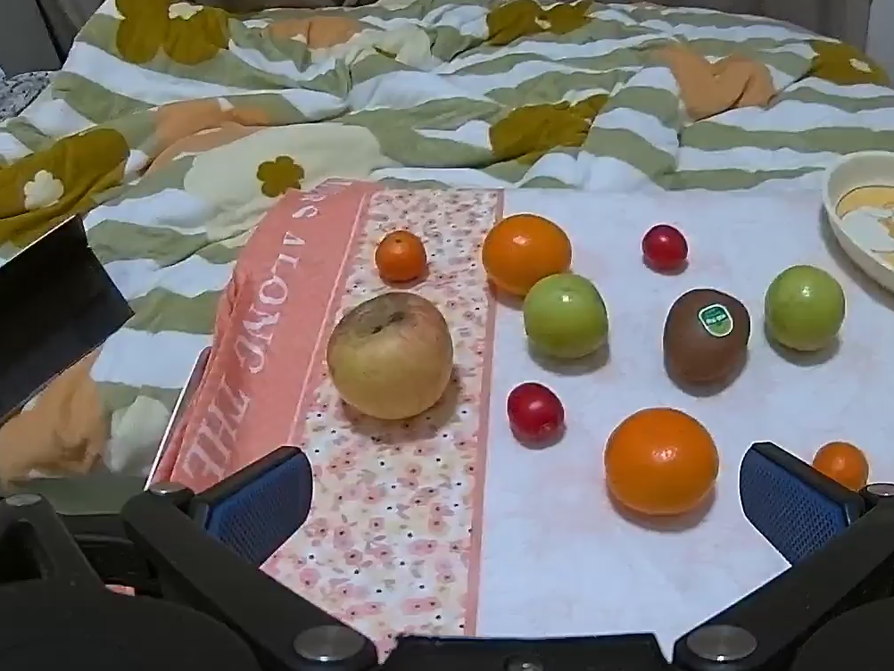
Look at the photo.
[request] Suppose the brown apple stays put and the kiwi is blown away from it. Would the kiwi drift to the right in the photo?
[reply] Yes
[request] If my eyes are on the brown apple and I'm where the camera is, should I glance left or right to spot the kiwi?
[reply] Right
